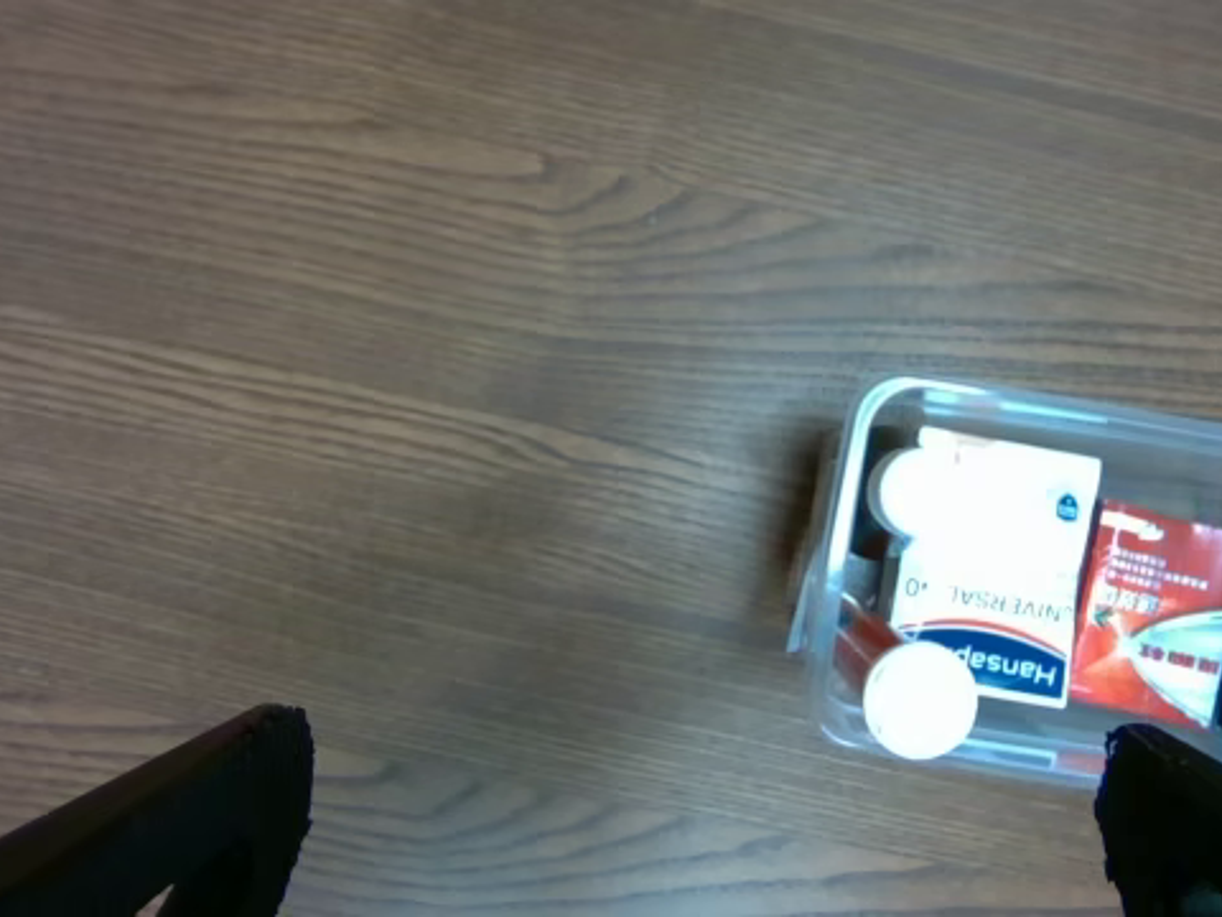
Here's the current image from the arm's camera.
Q: How wide do my fingers need to spread to hold the white cap near (917, 686)? Tell me briefly.
A: Something like 33 mm.
Q: Say which is more distant from the camera: the white cap near (917, 686) or the red box. Tell me briefly.
A: I think the red box.
